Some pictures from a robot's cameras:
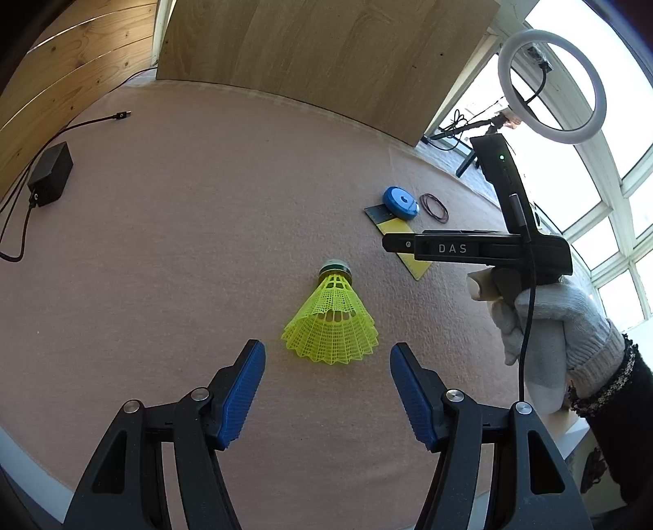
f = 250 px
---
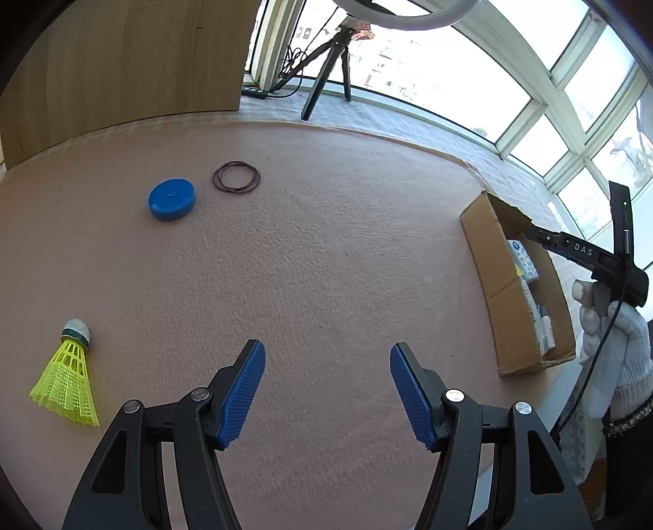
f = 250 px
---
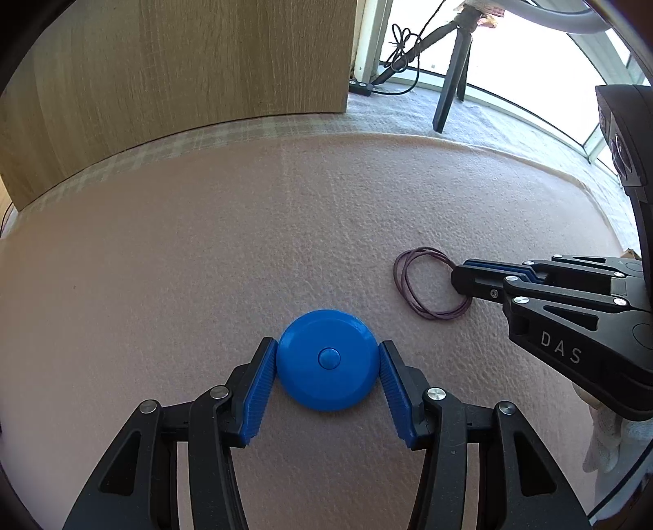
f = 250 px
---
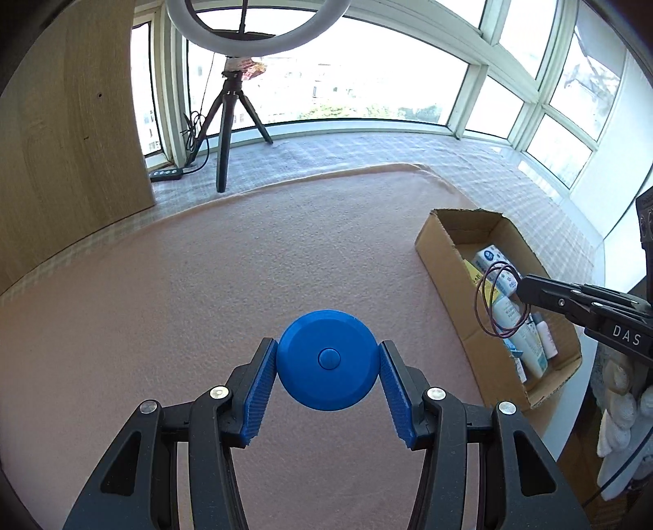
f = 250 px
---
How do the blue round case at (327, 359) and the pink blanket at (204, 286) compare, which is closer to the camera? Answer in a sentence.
Weighing the blue round case at (327, 359) against the pink blanket at (204, 286) for camera distance, the nearer is the blue round case.
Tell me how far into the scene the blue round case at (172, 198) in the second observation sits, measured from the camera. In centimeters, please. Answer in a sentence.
The camera depth at the blue round case at (172, 198) in the second observation is 20.0 centimetres.
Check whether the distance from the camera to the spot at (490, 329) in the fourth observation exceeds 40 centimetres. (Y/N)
N
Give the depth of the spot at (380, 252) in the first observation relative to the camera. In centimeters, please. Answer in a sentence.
The camera's distance to the spot at (380, 252) in the first observation comes out to 25.6 centimetres.
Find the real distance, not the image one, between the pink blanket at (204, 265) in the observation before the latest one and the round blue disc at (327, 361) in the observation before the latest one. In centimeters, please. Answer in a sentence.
The 3D distance between the pink blanket at (204, 265) in the observation before the latest one and the round blue disc at (327, 361) in the observation before the latest one comes to 9.5 centimetres.
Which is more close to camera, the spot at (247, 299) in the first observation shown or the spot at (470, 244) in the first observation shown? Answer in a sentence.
From the camera's viewpoint, the closer of the spot at (247, 299) in the first observation shown and the spot at (470, 244) in the first observation shown is the spot at (470, 244) in the first observation shown.
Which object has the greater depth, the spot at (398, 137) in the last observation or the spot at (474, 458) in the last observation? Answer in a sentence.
Of the spot at (398, 137) in the last observation and the spot at (474, 458) in the last observation, the more distant from the viewpoint is the spot at (398, 137) in the last observation.
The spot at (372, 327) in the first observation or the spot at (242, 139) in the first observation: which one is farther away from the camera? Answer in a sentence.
Between the spot at (242, 139) in the first observation and the spot at (372, 327) in the first observation, the one that lies farther from the camera is the spot at (242, 139) in the first observation.
